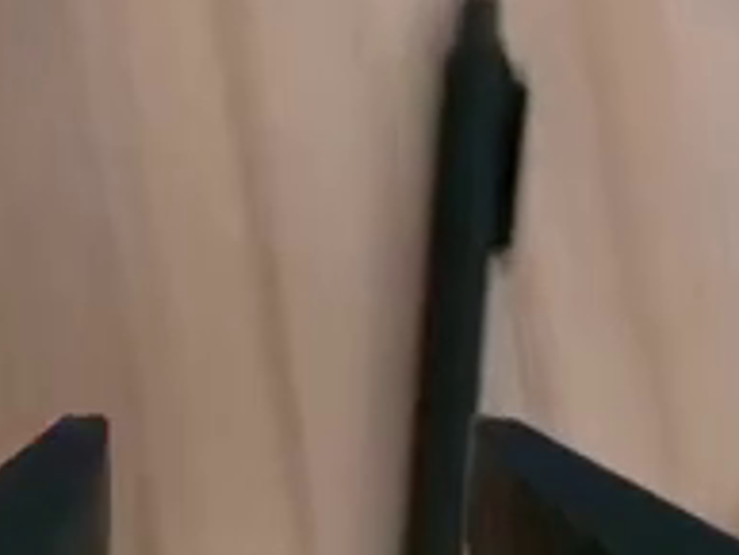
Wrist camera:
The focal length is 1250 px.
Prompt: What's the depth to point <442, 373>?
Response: 0.198 meters

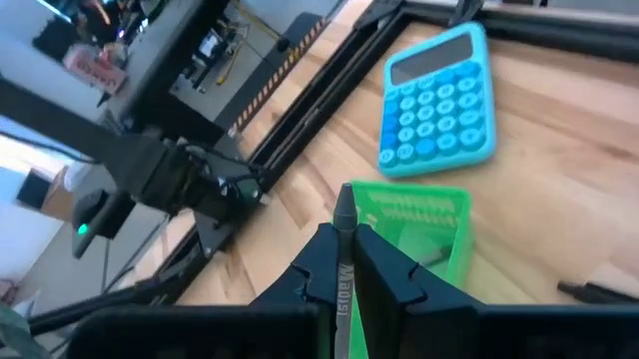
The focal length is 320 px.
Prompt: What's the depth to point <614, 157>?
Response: 0.223 meters

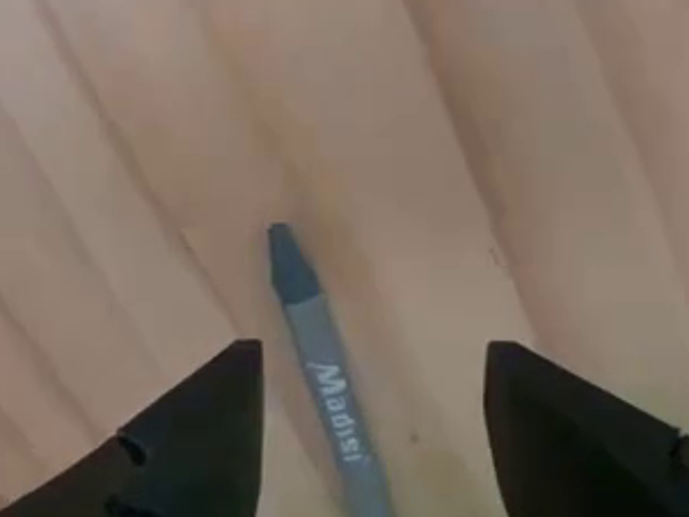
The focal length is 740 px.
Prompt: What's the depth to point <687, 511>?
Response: 0.063 meters

